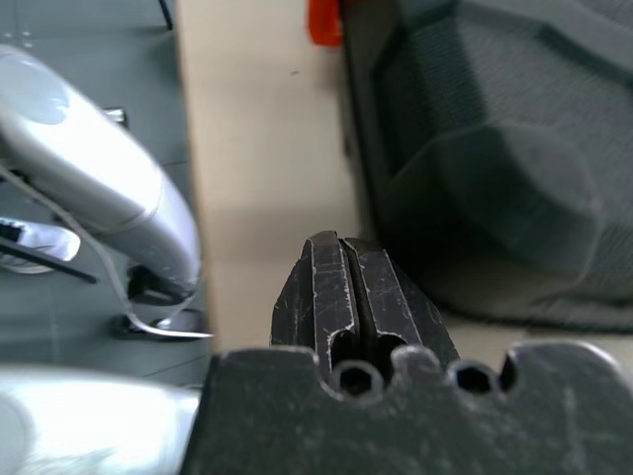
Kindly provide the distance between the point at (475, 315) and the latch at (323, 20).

about 4.6in

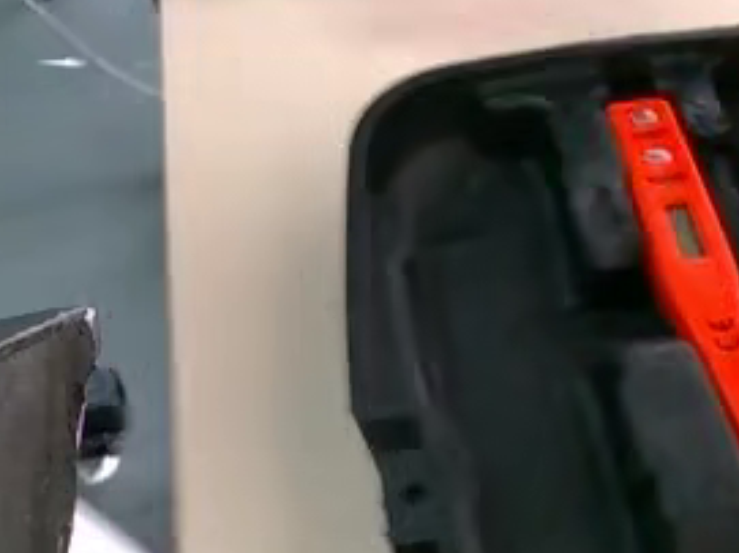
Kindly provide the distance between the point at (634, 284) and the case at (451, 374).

about 1.8in

